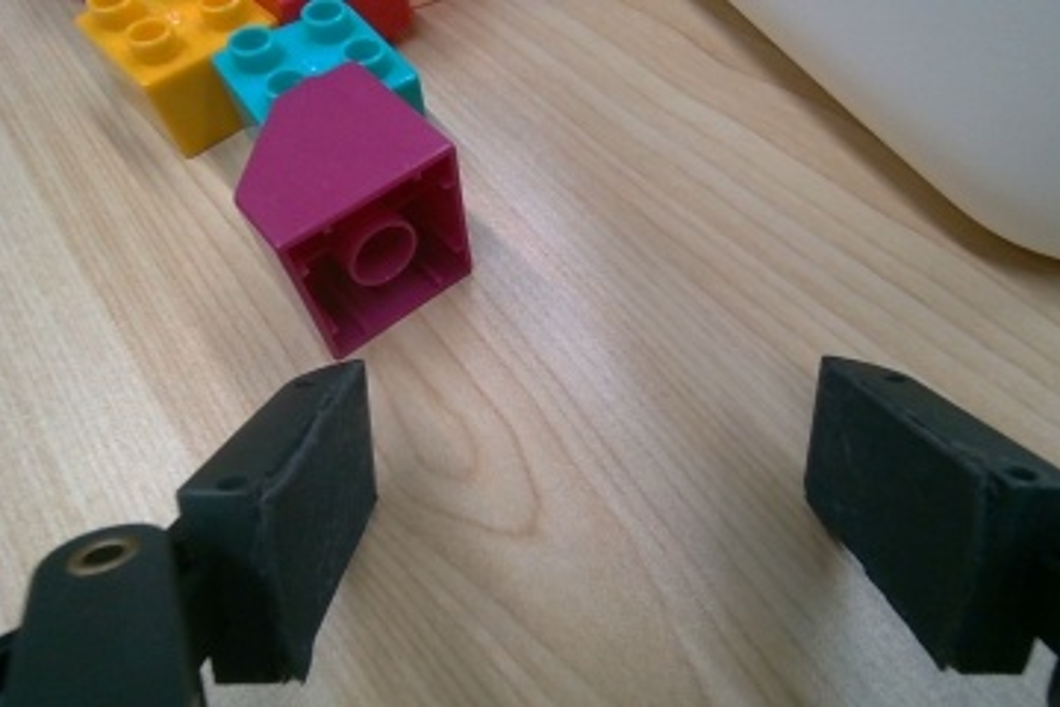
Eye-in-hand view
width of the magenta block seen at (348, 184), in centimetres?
3.0 centimetres

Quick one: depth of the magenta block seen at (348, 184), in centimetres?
9.3 centimetres

